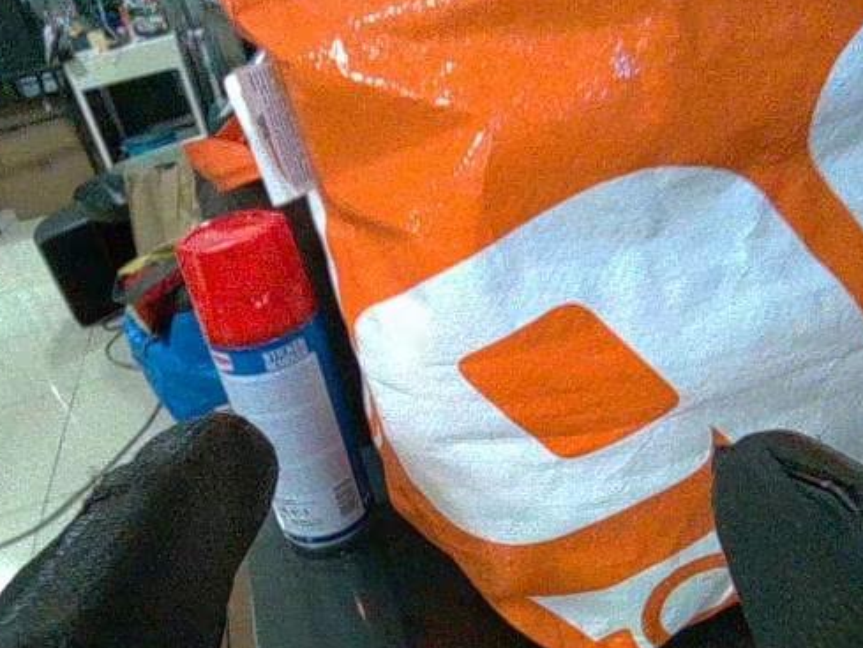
1. Could you tell me the width of the red-capped spray can seen at (242, 267)?
5.8 centimeters.
2. Can u tell how long the red-capped spray can seen at (242, 267) is
19.9 centimeters.
